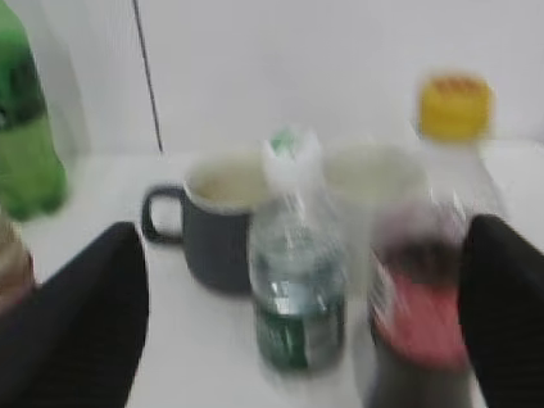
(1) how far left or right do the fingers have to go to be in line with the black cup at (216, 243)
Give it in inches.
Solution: 2.3 in to the left
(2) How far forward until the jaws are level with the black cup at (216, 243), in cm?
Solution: about 27.4 cm
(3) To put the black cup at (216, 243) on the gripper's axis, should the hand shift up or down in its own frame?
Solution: down
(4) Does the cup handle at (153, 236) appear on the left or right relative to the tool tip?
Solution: left
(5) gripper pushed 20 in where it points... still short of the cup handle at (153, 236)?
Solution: nope
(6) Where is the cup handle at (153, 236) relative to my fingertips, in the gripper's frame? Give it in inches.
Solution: 4.7 in to the left, 8.5 in down, 13.4 in forward
